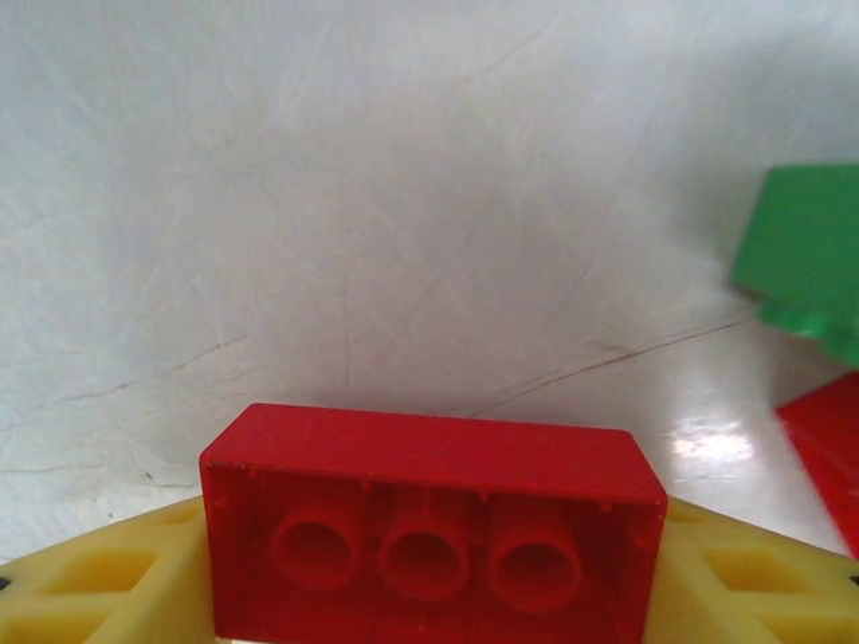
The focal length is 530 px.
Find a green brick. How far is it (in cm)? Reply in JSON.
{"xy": [797, 260], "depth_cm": 7.0}
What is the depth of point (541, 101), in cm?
8.3
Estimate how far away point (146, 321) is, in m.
0.099
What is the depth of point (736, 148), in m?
0.082
